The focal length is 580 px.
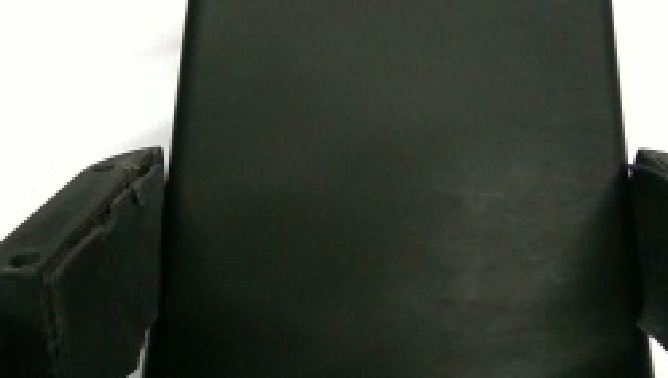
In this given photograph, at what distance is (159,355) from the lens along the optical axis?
3.30 inches

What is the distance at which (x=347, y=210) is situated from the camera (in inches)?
3.25

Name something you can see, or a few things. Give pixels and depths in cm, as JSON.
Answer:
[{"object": "case", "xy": [403, 175], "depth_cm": 8.3}]

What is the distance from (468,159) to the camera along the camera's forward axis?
83mm

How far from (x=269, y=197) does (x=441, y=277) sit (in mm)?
26

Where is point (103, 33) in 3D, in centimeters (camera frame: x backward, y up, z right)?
(-21.3, 5.8, -8.5)

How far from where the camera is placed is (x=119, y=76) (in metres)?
0.20

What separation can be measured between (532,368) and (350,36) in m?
0.05

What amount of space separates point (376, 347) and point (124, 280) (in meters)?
0.04

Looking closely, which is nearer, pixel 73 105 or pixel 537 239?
pixel 537 239

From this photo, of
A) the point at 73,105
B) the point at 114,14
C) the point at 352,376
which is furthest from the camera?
the point at 114,14

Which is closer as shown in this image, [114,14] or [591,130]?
[591,130]

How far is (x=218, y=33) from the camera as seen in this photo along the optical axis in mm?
89

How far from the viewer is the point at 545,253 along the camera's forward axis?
8.0 cm

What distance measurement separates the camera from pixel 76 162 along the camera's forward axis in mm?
185

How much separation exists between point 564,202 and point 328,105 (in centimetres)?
3.6

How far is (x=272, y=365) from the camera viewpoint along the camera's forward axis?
7.9cm

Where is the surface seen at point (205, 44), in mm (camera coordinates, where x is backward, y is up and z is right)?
(-89, 22, -20)
